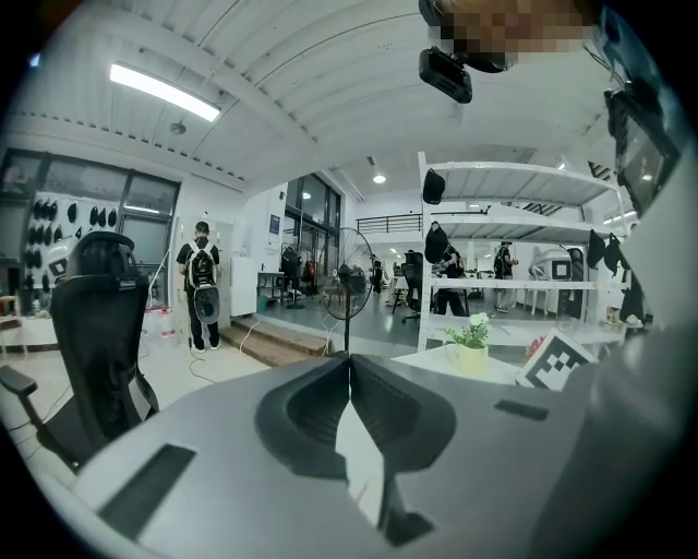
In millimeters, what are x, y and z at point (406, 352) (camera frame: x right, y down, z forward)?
(607, 800, 1596)

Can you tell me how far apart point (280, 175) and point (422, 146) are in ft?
7.28

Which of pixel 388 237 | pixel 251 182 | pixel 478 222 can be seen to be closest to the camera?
pixel 478 222

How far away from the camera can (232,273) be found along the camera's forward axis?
2.38 m

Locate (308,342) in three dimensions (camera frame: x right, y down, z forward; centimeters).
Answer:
(-49.9, 80.4, 189.9)

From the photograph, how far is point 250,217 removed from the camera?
9.936 ft

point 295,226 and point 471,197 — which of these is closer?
point 471,197

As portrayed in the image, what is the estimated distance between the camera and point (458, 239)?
1.44 metres

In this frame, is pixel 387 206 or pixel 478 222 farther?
pixel 387 206

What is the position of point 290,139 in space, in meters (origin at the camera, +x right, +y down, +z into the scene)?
(-0.709, -1.677, 1.593)

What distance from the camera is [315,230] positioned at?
5.63 m

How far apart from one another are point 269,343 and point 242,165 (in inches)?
115.47

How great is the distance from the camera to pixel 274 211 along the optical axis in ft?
11.89

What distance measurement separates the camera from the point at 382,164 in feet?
15.91

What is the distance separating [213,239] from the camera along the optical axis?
6.799 ft

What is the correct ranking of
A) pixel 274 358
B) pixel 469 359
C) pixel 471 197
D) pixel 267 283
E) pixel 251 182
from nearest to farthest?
1. pixel 469 359
2. pixel 471 197
3. pixel 274 358
4. pixel 251 182
5. pixel 267 283

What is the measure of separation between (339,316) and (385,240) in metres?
5.94

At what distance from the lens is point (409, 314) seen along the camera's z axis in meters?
2.88

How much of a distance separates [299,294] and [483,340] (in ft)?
14.93

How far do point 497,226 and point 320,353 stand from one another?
204.3cm

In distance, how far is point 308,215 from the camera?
5.21m

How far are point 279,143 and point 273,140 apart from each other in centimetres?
10.6

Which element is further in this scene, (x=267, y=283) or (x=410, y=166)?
(x=410, y=166)
